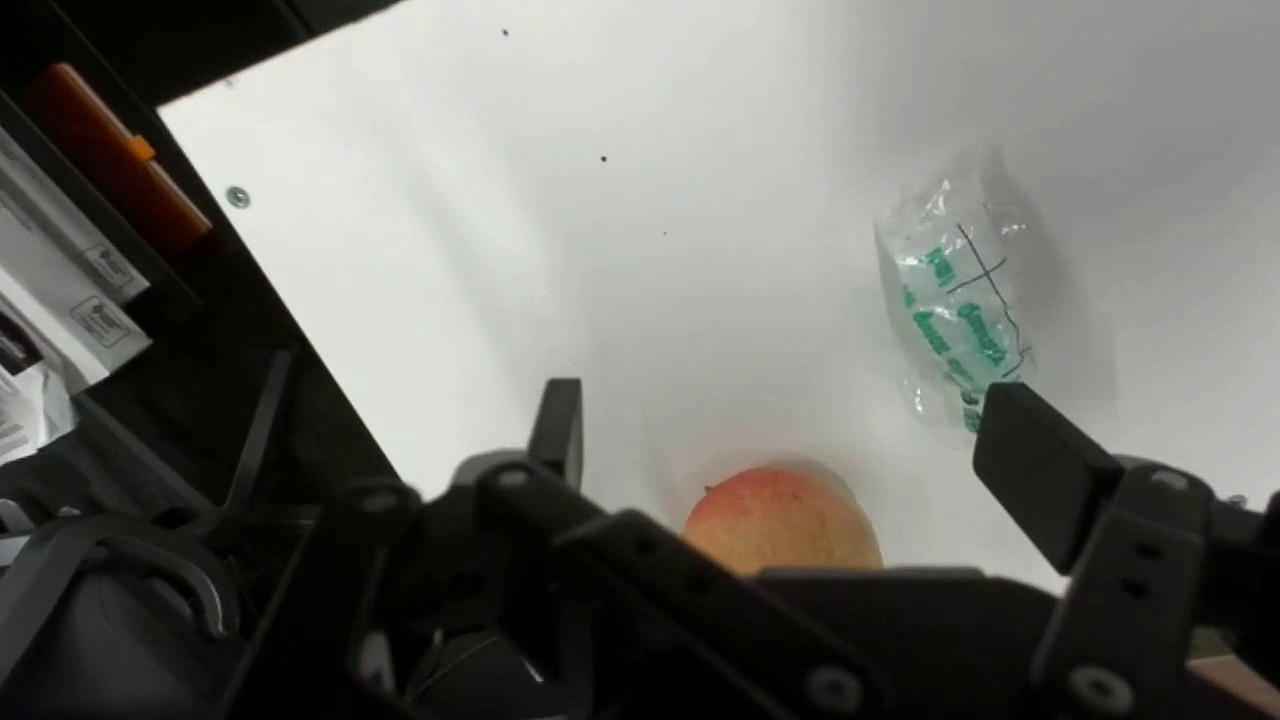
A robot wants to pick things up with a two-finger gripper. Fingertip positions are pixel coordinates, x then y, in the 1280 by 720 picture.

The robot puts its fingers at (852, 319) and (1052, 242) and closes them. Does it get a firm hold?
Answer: Yes

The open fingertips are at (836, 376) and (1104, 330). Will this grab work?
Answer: Yes

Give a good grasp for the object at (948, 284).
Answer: [[844, 339], [1074, 263]]

